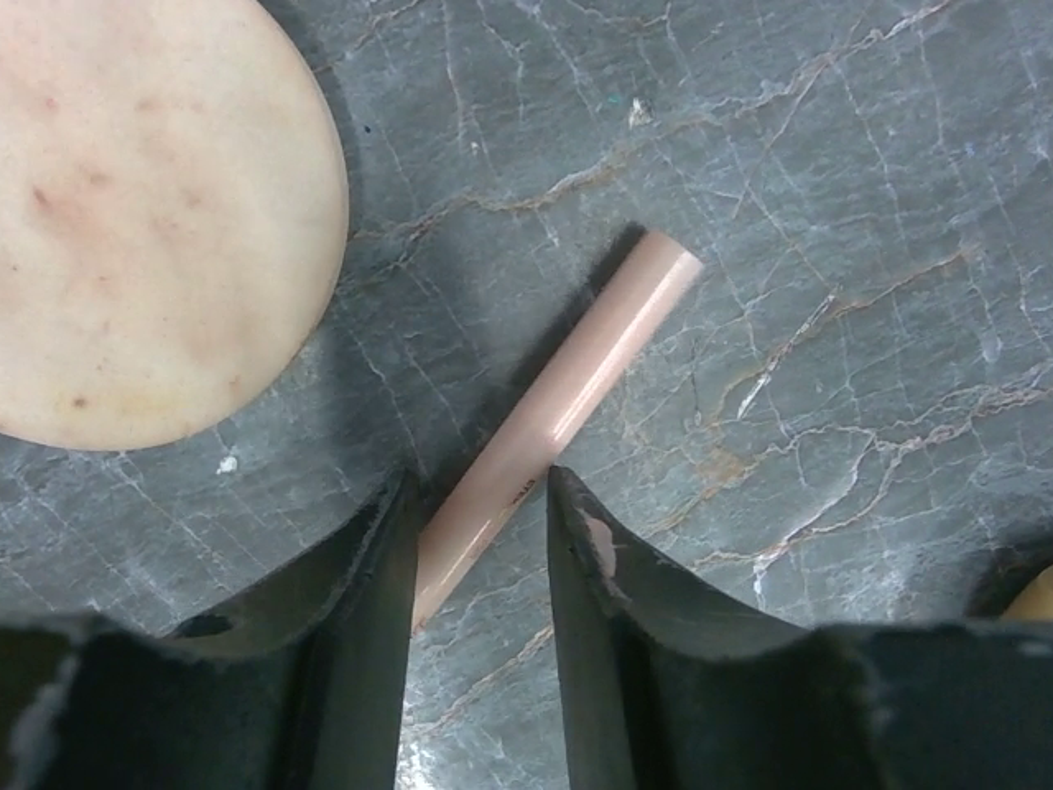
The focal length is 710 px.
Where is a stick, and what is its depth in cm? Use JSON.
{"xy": [555, 395], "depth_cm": 13.9}
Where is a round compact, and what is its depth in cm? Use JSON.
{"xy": [45, 214], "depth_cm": 11.6}
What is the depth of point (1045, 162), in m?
0.144
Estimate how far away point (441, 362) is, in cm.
14.4
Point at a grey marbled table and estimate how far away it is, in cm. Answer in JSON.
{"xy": [851, 247], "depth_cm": 14.5}
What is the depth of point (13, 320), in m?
0.121
